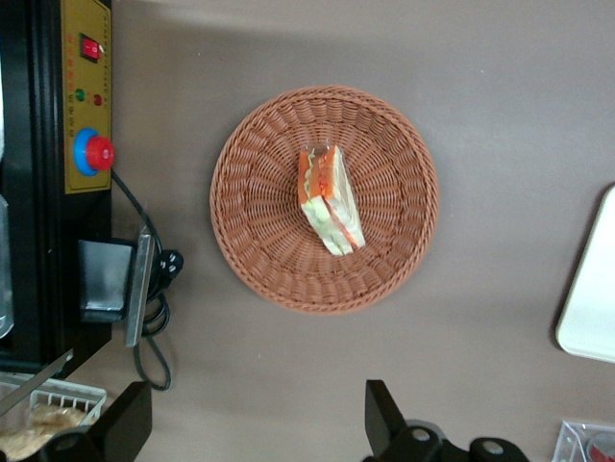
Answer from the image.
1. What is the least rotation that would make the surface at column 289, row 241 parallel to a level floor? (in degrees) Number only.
2
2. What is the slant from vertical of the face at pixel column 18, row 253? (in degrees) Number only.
89
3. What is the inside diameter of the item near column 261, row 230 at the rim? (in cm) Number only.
27.4
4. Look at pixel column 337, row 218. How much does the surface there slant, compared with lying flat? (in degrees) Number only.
50
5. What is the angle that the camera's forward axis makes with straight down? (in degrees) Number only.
10
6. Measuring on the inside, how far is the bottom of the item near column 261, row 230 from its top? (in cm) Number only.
4.2
